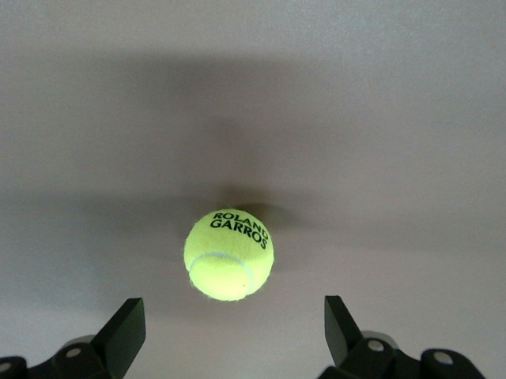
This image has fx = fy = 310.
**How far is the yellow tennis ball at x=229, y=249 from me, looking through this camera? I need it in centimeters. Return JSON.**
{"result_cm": 20.3}

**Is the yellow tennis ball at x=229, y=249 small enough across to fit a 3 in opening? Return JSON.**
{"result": true}

